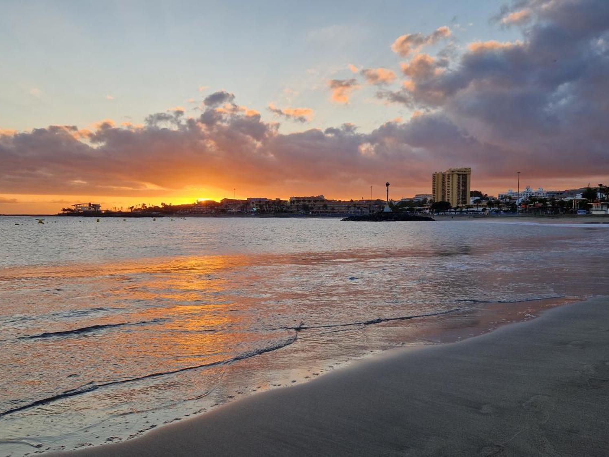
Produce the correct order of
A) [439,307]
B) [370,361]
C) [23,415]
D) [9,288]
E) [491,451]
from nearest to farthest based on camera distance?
[491,451], [23,415], [370,361], [439,307], [9,288]

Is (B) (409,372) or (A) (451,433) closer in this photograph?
(A) (451,433)

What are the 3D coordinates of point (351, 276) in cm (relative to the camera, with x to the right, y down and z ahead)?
(141, 142, 1276)

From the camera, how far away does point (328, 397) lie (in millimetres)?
3814

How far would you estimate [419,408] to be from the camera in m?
3.44

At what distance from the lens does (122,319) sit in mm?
7435

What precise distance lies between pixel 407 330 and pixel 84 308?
6078 mm

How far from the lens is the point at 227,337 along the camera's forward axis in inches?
244

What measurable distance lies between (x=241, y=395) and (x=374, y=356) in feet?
5.70

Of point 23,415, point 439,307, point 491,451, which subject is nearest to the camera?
point 491,451

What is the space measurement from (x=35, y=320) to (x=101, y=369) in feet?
11.3

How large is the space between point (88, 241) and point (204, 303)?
30796 mm

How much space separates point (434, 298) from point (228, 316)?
426 centimetres

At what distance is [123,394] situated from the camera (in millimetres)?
4152

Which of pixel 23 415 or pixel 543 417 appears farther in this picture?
pixel 23 415

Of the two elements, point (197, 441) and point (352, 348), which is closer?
point (197, 441)

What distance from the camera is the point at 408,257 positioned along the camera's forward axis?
19.0m

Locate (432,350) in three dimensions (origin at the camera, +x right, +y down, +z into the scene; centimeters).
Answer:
(155, 147, 515)

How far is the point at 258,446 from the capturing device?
298cm

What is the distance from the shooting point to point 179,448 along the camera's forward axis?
302cm

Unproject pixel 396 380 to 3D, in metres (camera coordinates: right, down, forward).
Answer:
(0.89, 1.47, 4.14)

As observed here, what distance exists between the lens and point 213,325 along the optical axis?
6.97 metres

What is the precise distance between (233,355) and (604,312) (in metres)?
5.97
